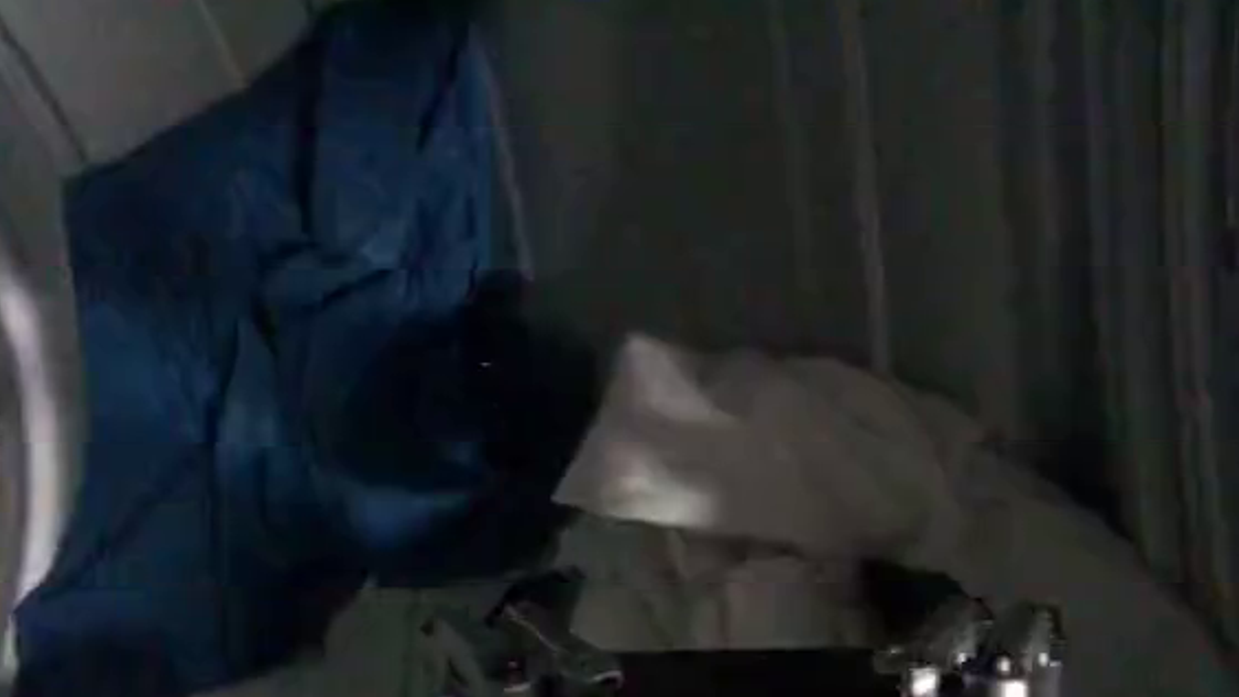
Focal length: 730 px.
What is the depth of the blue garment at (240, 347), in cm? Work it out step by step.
Actual size ≈ 23.7 cm
Edges: (175, 126), (324, 627)
Size in pixels = √((324 - 175)² + (627 - 126)²) = 523 px
Distance from the camera = focal length · actual size / size in pixels = 730 · 23.7 / 523 = 33.1 cm
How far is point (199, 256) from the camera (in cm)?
32.4
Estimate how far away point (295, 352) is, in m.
0.29
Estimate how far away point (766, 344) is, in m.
0.26
